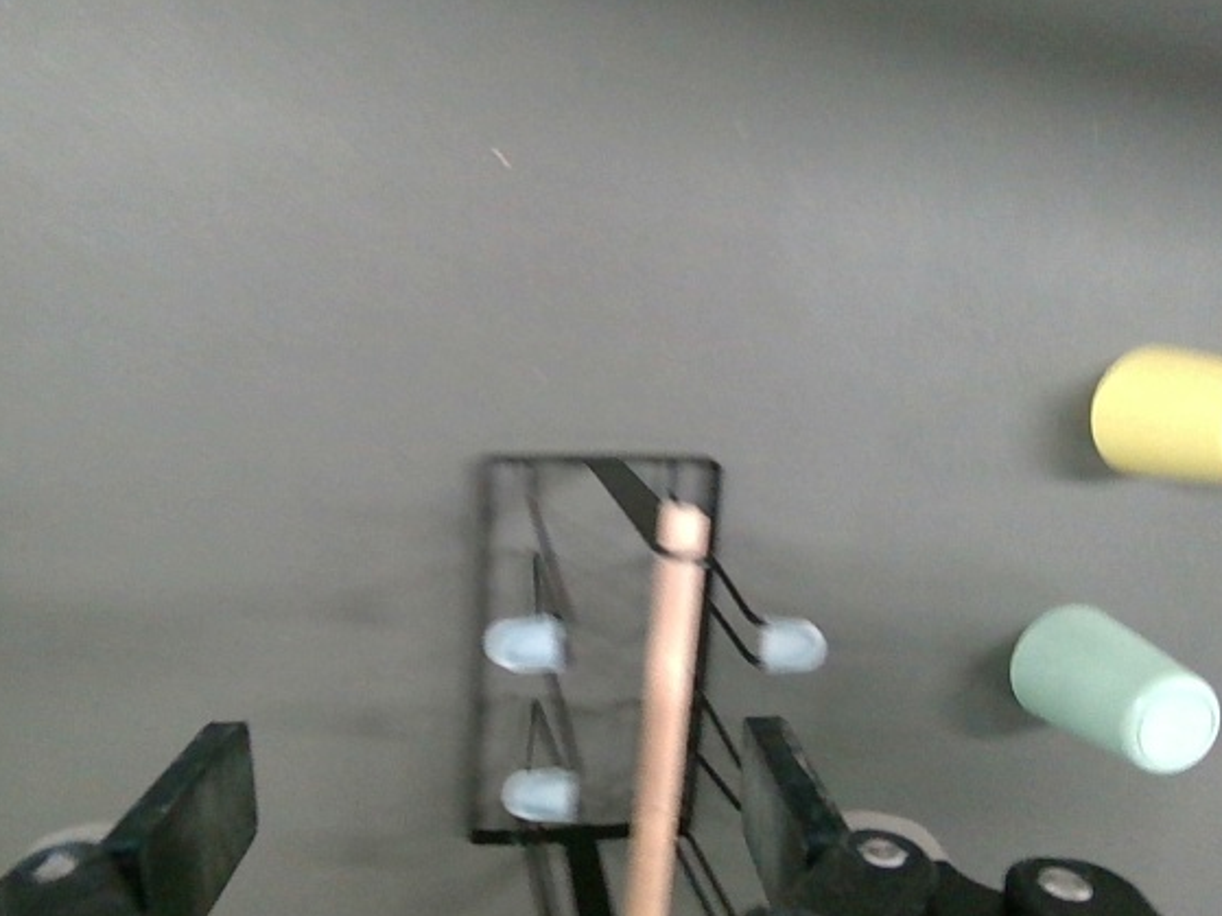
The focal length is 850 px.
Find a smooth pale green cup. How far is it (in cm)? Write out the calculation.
Location: (1083, 674)
Endpoints: (1090, 742), (1142, 639)
Size in the image = sqrt((1142 - 1090)^2 + (742 - 639)^2) = 115 px
True size: about 6.5 cm
Distance from the camera = focal length * true size / size in the image = 850 * 6.5 / 115 = 48.0 cm
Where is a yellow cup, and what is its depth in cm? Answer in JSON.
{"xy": [1170, 403], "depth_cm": 45.2}
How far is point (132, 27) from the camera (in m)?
0.411
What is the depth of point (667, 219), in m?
0.455
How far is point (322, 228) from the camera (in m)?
0.435
